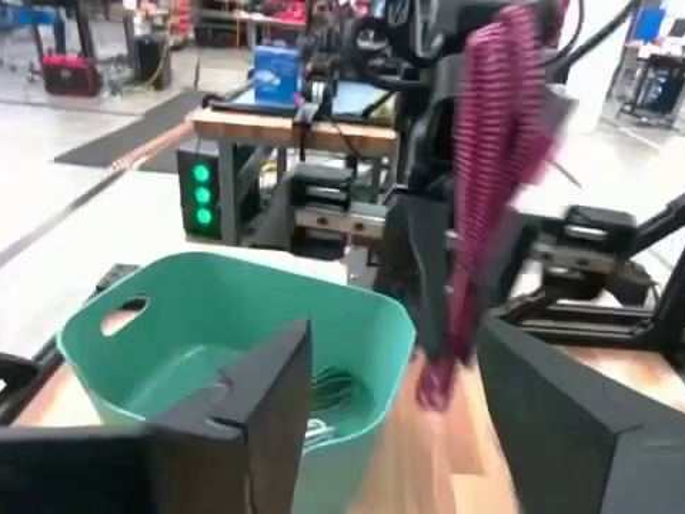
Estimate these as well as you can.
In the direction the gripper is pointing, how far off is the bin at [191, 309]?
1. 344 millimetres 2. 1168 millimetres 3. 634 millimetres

1

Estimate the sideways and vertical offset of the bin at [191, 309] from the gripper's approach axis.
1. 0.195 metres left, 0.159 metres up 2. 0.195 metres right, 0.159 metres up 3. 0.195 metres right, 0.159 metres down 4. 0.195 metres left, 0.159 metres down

4

